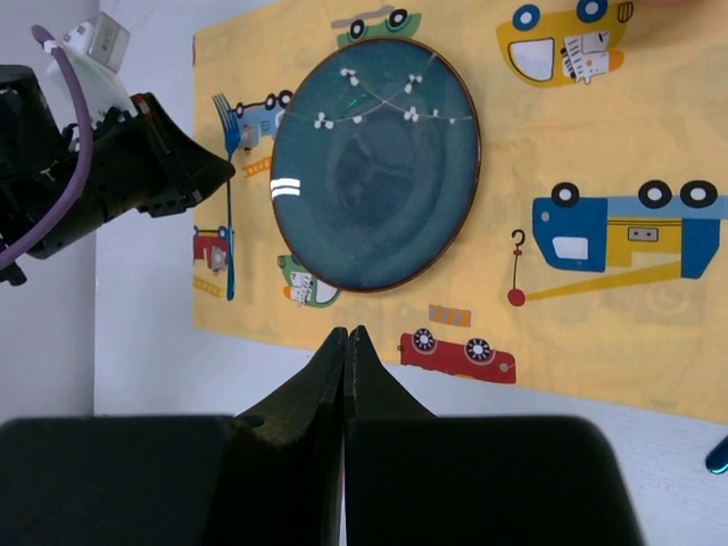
Question: How much more remote from the camera is the surface at (487, 35) than the surface at (664, 352)? I need it in inches.
Answer: 2.2 in

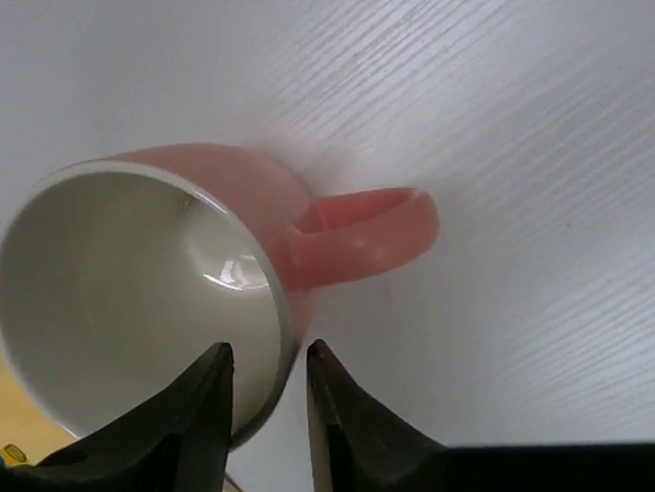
Question: How much more remote from the camera is the surface at (268, 460) than the surface at (188, 239)? I need it in inches.
Answer: 1.7 in

